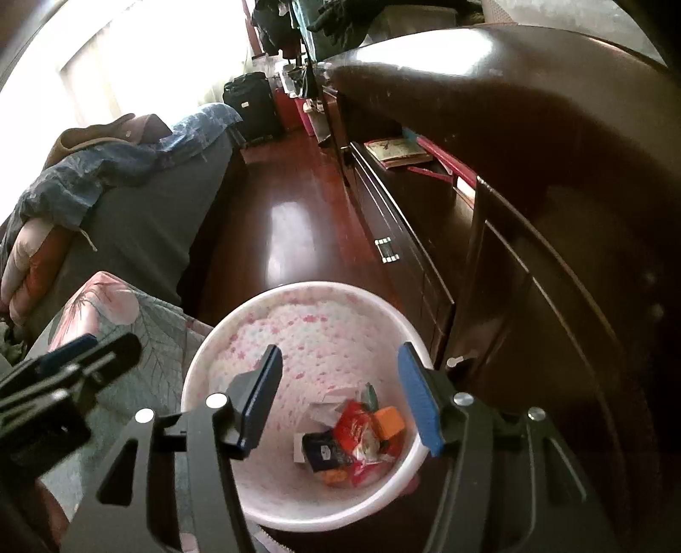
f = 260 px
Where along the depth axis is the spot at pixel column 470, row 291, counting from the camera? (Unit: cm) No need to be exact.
Approx. 22 cm.
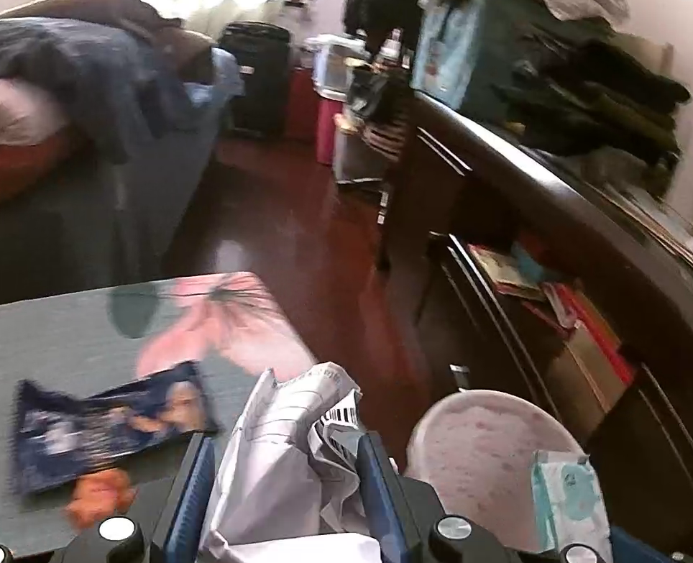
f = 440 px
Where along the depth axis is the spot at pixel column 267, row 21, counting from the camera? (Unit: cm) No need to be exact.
Approx. 258 cm.
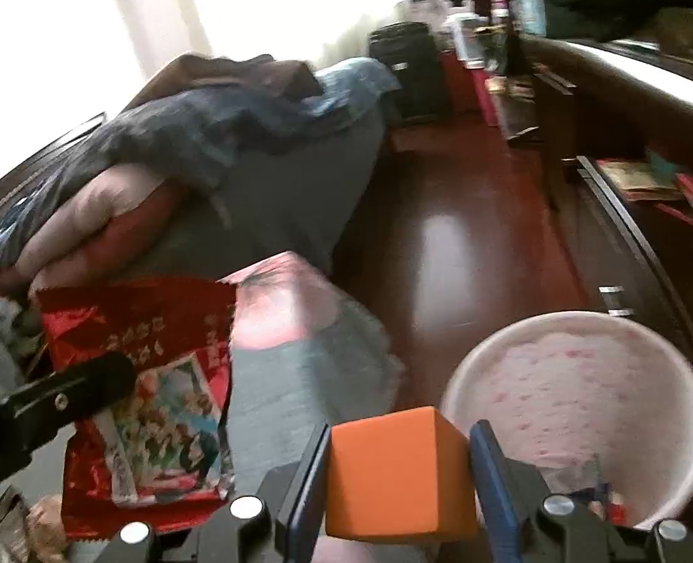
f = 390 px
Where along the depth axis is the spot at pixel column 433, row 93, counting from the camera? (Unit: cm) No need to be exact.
Approx. 244 cm.
